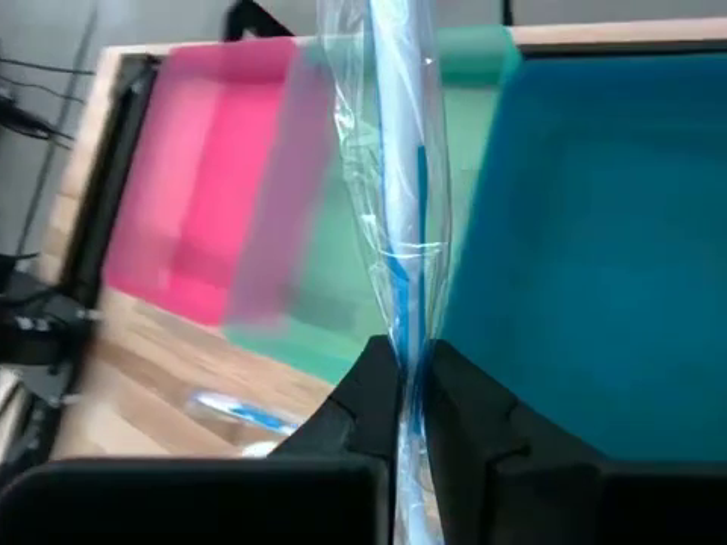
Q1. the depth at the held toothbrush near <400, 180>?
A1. about 9.6 cm

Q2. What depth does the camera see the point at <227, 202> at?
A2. about 51.6 cm

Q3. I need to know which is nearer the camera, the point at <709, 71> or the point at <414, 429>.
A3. the point at <414, 429>

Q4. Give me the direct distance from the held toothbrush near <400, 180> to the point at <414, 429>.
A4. about 4.9 cm

